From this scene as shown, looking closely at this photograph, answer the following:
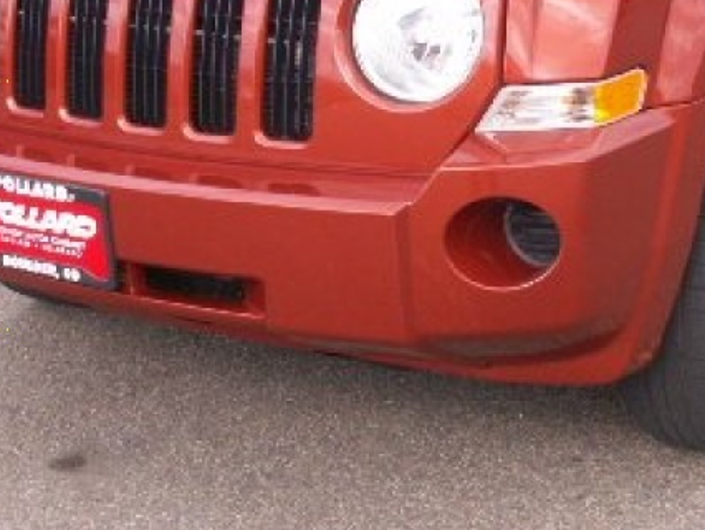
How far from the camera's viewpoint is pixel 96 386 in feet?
14.4

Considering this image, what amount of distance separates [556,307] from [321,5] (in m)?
0.65

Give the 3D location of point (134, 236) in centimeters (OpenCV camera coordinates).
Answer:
(-38, -5, 344)

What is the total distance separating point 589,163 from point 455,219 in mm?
247

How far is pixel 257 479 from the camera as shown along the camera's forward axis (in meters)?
3.87

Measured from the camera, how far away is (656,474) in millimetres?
3801

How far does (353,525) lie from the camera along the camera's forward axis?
366cm

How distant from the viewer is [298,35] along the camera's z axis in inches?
130

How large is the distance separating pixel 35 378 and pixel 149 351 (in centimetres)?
27

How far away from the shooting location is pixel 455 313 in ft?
10.7

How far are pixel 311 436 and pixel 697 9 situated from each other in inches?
50.5

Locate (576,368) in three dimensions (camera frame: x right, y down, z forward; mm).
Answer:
(403, 186, 3444)

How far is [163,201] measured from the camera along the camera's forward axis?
3385 millimetres

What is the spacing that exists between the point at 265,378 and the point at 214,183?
3.50ft

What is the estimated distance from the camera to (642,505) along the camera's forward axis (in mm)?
3680

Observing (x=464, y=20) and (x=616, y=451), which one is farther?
(x=616, y=451)

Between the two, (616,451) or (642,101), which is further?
(616,451)

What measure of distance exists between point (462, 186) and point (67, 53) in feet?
2.76

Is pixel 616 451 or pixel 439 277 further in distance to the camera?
pixel 616 451

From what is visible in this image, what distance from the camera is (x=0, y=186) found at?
3611mm

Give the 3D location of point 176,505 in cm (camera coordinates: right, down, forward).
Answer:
(-34, 46, 378)
